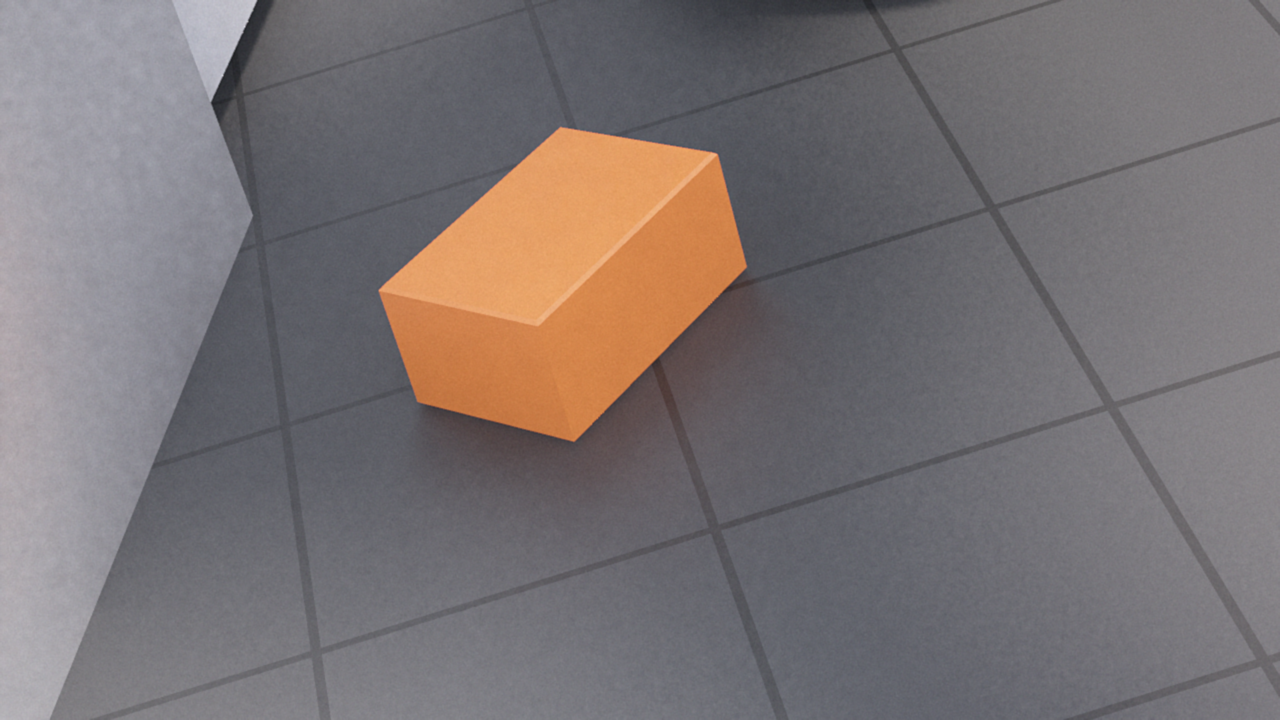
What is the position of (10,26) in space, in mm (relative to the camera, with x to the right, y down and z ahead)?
(-91, -48, 400)

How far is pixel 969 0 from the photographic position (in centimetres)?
48.9

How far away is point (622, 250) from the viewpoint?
408 mm

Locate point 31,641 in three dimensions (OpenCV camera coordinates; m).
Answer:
(-0.084, 0.039, 0.382)

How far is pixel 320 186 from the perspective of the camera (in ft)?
1.607

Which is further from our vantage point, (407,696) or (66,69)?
(66,69)

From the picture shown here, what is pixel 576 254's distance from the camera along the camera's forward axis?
408 millimetres

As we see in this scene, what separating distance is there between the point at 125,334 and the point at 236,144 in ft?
0.300

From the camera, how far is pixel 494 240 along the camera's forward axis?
41.7 cm

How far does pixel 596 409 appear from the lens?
1.345ft

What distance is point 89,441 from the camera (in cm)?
40.8

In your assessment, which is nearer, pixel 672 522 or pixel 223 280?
pixel 672 522

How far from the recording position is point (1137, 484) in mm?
369

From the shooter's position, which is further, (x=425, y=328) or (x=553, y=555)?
(x=425, y=328)

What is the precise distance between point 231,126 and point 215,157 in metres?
0.045

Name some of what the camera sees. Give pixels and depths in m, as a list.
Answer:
- block [565,281]: 0.402 m

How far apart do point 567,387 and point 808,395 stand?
0.116ft

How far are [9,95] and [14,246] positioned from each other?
22mm
